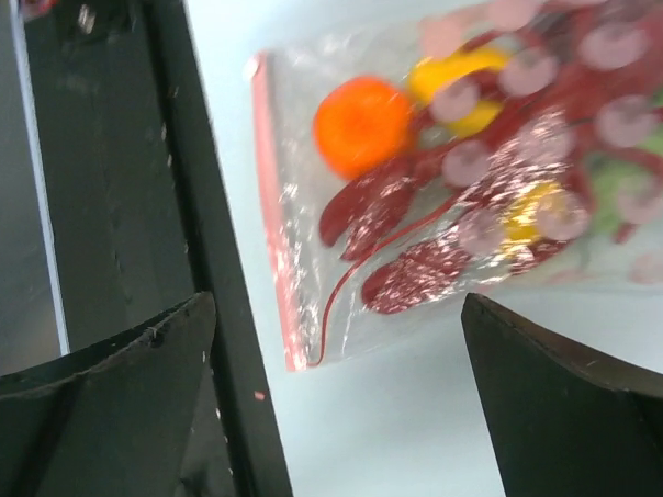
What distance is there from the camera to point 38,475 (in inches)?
2.63

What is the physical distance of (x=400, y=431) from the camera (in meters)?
0.307

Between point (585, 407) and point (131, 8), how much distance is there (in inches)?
18.29

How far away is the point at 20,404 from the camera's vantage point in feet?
0.201

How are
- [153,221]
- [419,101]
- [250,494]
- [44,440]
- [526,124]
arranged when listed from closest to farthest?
[44,440] < [526,124] < [419,101] < [250,494] < [153,221]

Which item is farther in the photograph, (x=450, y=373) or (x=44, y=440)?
(x=450, y=373)

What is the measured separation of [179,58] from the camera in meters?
0.386

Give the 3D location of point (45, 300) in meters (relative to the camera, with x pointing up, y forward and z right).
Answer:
(-0.045, 0.373, -0.248)

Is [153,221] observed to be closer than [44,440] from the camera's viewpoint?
No

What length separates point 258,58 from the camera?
0.369 meters

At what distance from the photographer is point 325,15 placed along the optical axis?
14.26 inches

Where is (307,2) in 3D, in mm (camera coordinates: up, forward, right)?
(210, 367, -20)

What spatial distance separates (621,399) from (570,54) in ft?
0.783

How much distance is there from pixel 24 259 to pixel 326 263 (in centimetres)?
27.3

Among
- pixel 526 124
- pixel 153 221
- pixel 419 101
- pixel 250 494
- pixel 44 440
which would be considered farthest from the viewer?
pixel 153 221

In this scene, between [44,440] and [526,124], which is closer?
[44,440]

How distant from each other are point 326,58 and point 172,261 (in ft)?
0.690

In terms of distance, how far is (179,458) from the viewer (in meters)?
0.120

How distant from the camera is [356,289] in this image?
1.071 feet

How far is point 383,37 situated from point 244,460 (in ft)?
1.160

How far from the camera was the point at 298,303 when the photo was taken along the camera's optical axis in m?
0.334

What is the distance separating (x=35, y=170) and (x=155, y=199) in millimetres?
126

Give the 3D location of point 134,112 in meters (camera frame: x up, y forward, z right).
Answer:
(0.119, 0.380, -0.173)
